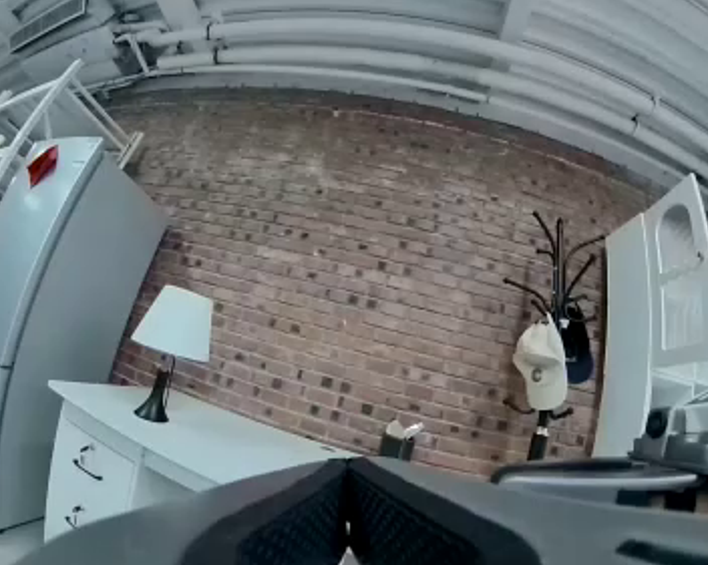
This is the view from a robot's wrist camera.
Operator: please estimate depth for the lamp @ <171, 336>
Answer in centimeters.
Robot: The depth is 68 cm.
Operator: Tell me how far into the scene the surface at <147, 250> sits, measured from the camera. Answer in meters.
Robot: Looks like 1.26 m.
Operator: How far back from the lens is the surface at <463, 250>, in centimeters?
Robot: It's roughly 131 cm from the lens.
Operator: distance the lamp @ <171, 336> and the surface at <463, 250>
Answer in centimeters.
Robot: I'd say 117 cm.
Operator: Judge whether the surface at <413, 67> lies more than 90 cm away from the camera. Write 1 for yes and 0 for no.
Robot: 1
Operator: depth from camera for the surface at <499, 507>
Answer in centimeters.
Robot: Depth: 6 cm.
